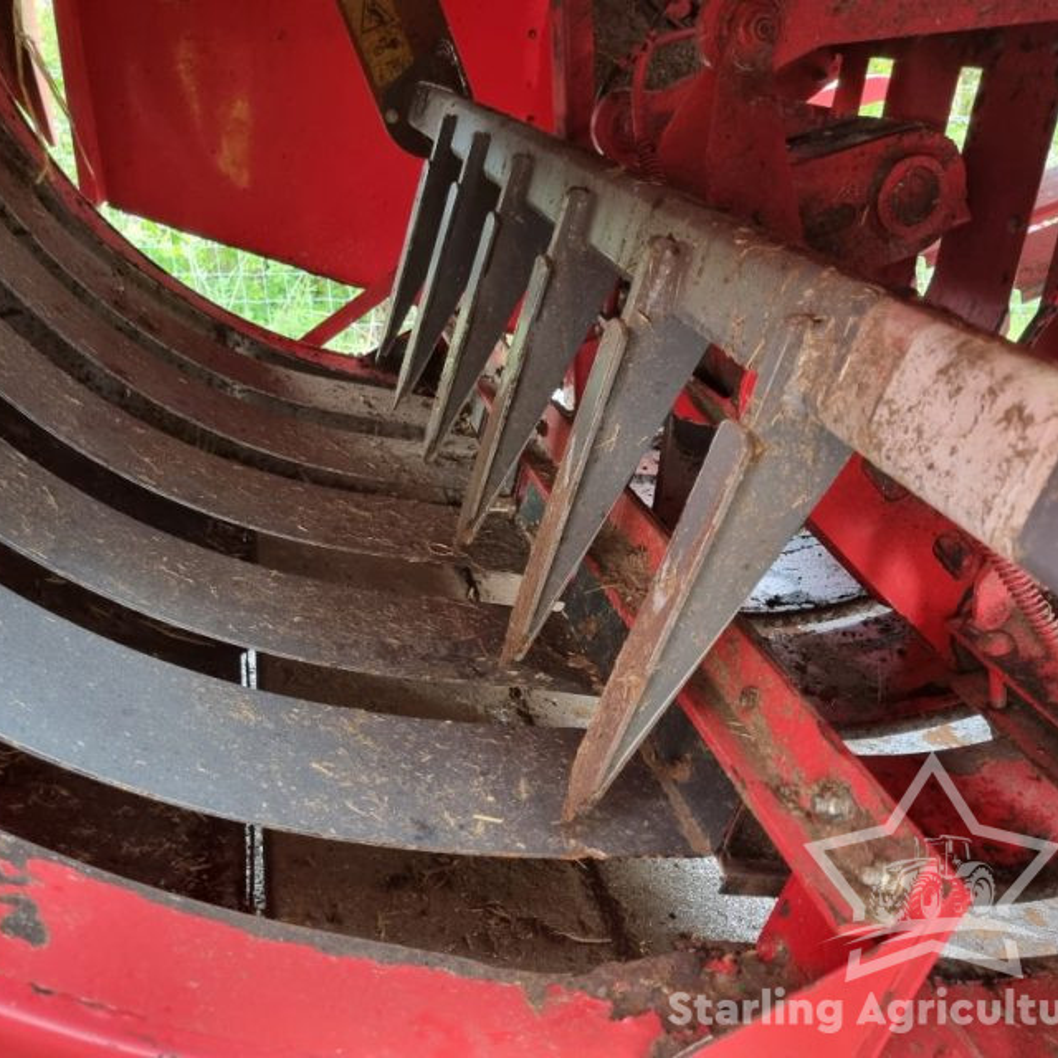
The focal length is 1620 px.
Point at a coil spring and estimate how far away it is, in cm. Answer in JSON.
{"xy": [1042, 617], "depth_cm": 100.0}
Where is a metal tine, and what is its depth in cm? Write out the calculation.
Pixel: (710, 572)
Endpoints: (566, 815), (824, 324)
Span in the image = √((824 − 566)² + (815 − 324)²) = 555 px
Actual span ≈ 28.8 cm
Distance = focal length × actual span / span in the image = 1620 × 28.8 / 555 = 84.1 cm
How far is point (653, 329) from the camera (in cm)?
97.2
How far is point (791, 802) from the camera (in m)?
0.905
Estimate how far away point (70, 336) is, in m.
1.390
